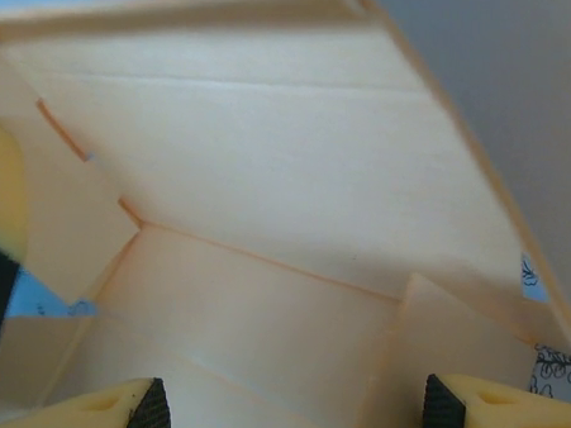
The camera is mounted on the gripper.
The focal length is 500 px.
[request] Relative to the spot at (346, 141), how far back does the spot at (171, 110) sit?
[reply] about 23 millimetres
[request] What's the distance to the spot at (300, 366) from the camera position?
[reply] about 139 millimetres
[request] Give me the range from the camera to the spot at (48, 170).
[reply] about 155 millimetres
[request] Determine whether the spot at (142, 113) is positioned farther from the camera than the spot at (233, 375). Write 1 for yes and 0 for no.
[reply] 0
